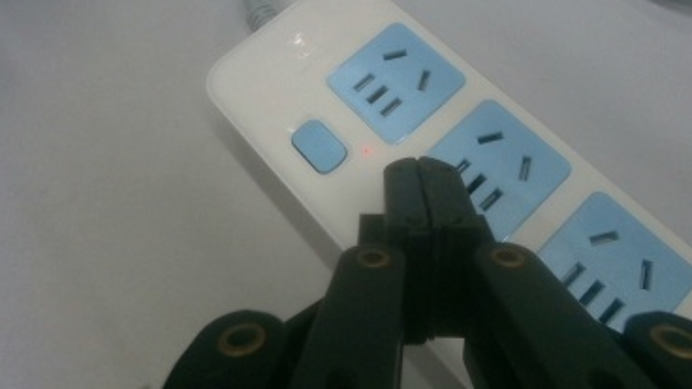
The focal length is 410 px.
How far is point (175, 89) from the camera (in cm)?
17.1
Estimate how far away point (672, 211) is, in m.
0.14
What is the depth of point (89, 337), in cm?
14.0
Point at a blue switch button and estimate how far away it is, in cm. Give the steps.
Location: (320, 145)
Opposite edges: (299, 126), (337, 164)
Size in the image = √((337 − 299)² + (164 − 126)²) = 54 px
Real size ≈ 1.7 cm
Depth = focal length × real size / size in the image = 410 × 1.7 / 54 = 12.9 cm
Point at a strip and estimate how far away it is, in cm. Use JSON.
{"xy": [311, 59], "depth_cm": 13.8}
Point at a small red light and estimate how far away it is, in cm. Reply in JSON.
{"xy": [369, 149], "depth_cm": 12.5}
